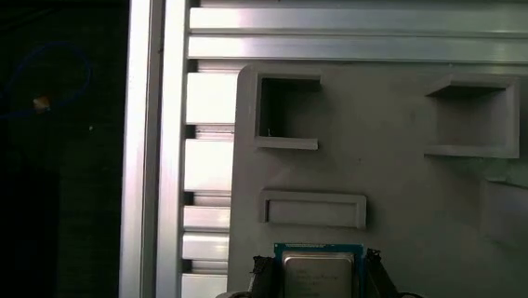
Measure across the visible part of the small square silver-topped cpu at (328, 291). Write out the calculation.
Real span ~ 2.8 cm
Edge pixels: (284, 290), (353, 292)
Span in the image = sqrt((353 - 284)**2 + (292 - 290)**2) = 69 px
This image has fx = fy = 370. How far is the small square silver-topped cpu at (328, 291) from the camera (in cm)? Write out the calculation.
Depth = focal length * real span / span in the image = 370 * 2.8 / 69 = 15.0 cm
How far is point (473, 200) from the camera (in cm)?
20.9
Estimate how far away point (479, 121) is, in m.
0.20
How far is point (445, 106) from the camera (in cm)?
21.1
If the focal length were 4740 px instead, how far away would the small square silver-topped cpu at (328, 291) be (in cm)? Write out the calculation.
Depth = focal length * real span / span in the image = 4740 * 2.8 / 69 = 192.3 cm
